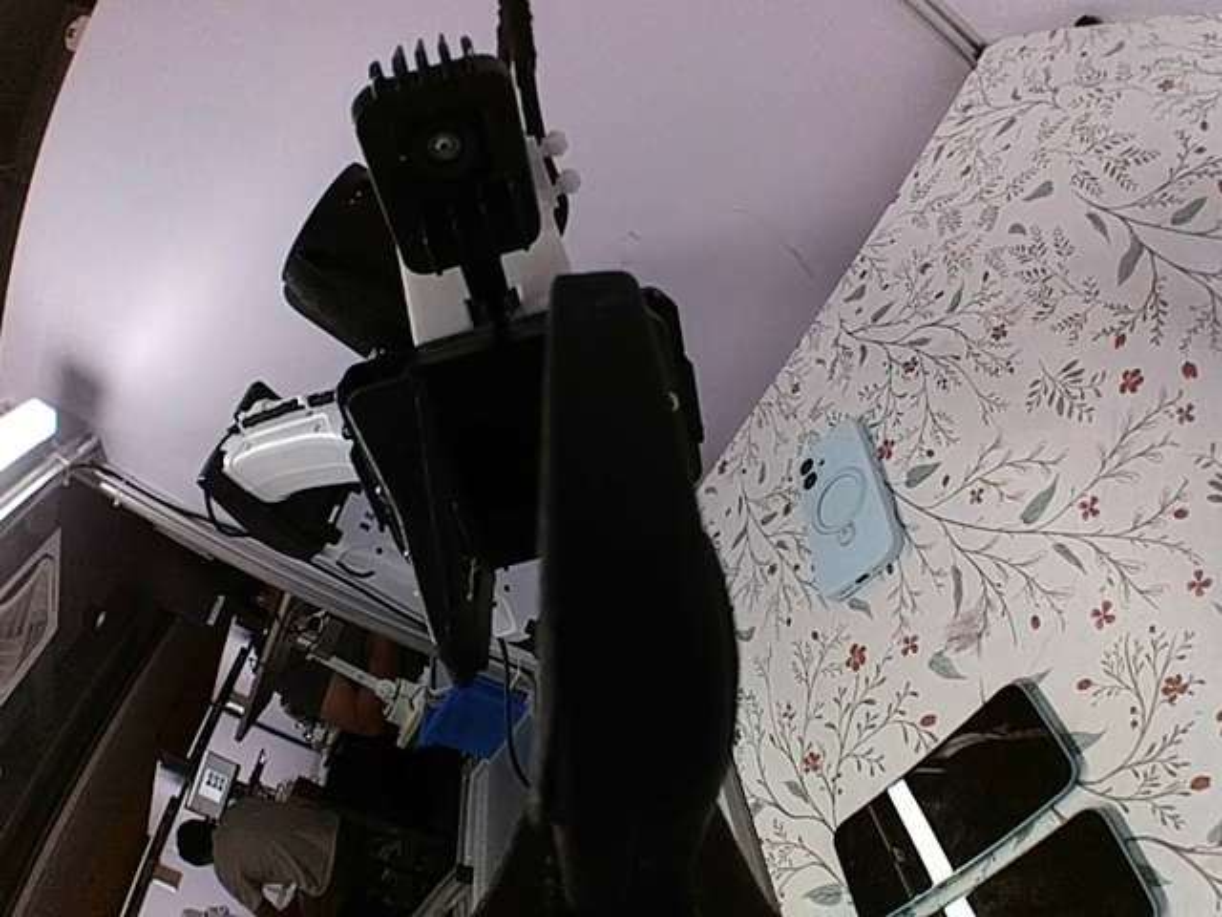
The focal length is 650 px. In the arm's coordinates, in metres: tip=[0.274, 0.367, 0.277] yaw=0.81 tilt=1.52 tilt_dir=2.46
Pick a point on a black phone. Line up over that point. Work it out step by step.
Black phone: pixel (1003, 765)
Spot straight below the gripper: (1153, 872)
Error right in the image ~ -0.042 m
Error up in the image ~ 0.091 m
Image right, in the arm's axes = (cos(yaw), sin(yaw)) = (cos(0.81), sin(0.81)) = (0.689, 0.724)
Image up, in the arm's axes = (-sin(yaw), cos(yaw)) = (-0.724, 0.689)
Move = error right * image right + error up * image up = -0.042 * (0.689, 0.724) + 0.091 * (-0.724, 0.689) = (-0.095, 0.032) m
Target = tip + move = (0.274, 0.367) + (-0.095, 0.032) = (0.179, 0.399) m
Distance to move = sqrt((-0.095)**2 + 0.032**2) = 0.100 m
Already lined up (within 0.02 m)? 0.100 >= 0.02, so no
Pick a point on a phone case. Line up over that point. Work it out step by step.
Phone case: pixel (846, 495)
Spot straight below the gripper: (1153, 872)
Error right in the image ~ -0.053 m
Error up in the image ~ 0.342 m
Image right, in the arm's axes = (cos(yaw), sin(yaw)) = (cos(0.81), sin(0.81)) = (0.689, 0.724)
Image up, in the arm's axes = (-sin(yaw), cos(yaw)) = (-0.724, 0.689)
Move = error right * image right + error up * image up = -0.053 * (0.689, 0.724) + 0.342 * (-0.724, 0.689) = (-0.284, 0.197) m
Target = tip + move = (0.274, 0.367) + (-0.284, 0.197) = (-0.010, 0.564) m
Distance to move = sqrt((-0.284)**2 + 0.197**2) = 0.346 m
Already lined up (within 0.02 m)? 0.346 >= 0.02, so no
